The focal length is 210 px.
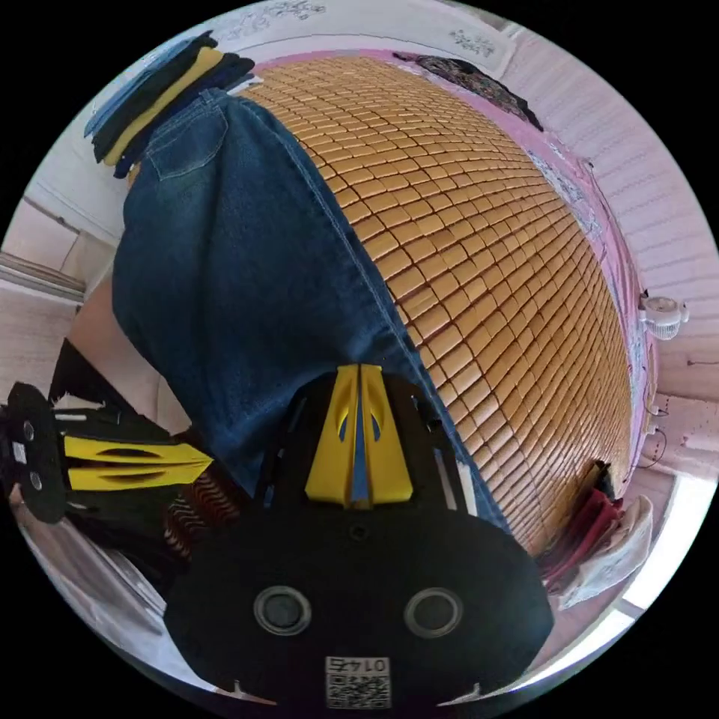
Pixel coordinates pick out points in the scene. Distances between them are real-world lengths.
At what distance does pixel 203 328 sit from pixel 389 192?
26.9 cm

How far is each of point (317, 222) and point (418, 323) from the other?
0.502 ft

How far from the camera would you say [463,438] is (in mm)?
208

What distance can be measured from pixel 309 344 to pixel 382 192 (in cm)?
20.9

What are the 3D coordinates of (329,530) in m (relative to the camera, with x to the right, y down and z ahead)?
(-0.008, 0.042, 0.044)

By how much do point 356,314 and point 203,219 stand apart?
22.8 centimetres

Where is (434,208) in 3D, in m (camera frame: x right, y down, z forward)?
(0.096, -0.204, 0.218)

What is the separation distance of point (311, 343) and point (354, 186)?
204mm

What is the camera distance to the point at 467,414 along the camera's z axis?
0.686ft

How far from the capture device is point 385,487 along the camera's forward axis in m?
0.060

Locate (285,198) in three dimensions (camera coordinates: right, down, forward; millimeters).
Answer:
(-85, -192, 188)

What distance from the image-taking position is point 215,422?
18.5 centimetres

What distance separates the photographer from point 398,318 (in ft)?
0.669

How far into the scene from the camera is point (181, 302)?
0.178m

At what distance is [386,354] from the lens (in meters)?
0.202

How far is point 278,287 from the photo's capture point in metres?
0.191

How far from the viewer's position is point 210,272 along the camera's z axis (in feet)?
0.593

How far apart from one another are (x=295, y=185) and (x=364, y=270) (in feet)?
0.466
